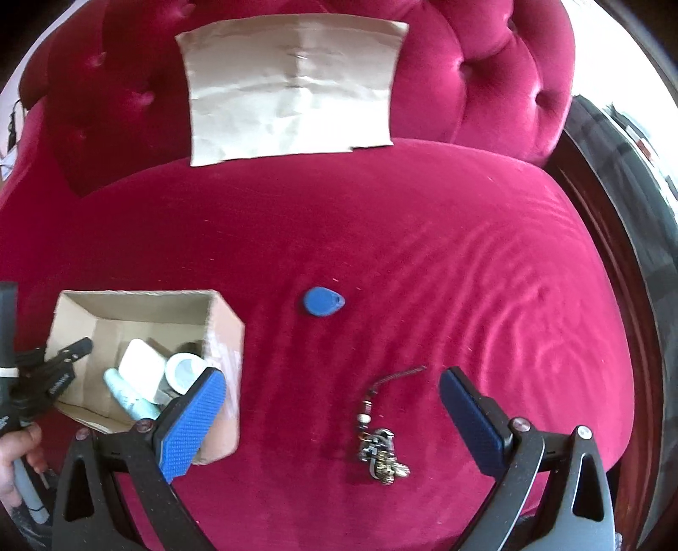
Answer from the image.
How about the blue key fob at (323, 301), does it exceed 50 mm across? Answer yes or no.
No
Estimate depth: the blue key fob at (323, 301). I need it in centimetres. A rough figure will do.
23 cm from the camera.
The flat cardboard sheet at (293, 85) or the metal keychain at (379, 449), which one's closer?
The closer one is the metal keychain.
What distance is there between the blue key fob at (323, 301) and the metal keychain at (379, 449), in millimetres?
Approximately 138 mm.
